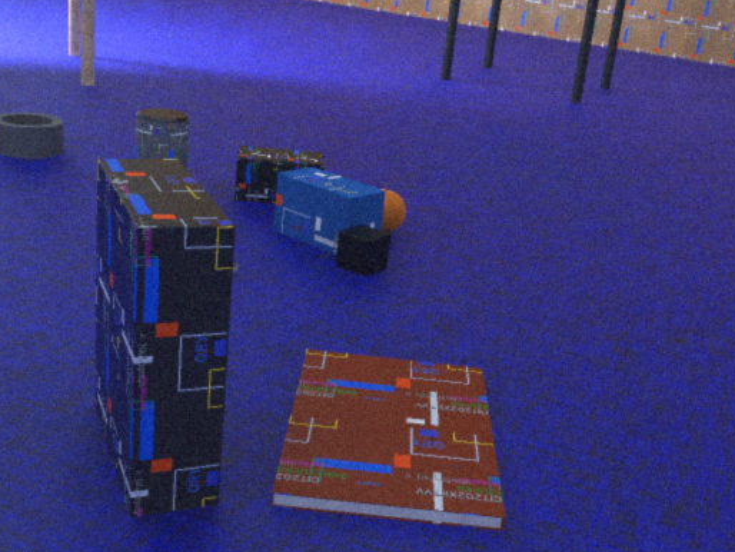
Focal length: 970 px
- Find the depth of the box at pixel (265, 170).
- ~138.5 centimeters
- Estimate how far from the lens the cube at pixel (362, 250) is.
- ~115.2 centimeters
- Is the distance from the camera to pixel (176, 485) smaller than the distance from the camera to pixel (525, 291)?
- Yes
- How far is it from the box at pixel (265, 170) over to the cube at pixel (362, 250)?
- ~29.7 centimeters
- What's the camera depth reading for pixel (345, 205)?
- ~119.2 centimeters
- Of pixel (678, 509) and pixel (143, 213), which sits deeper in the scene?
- Pixel (678, 509)
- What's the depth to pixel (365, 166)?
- ~167.1 centimeters
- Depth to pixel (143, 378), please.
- ~63.4 centimeters
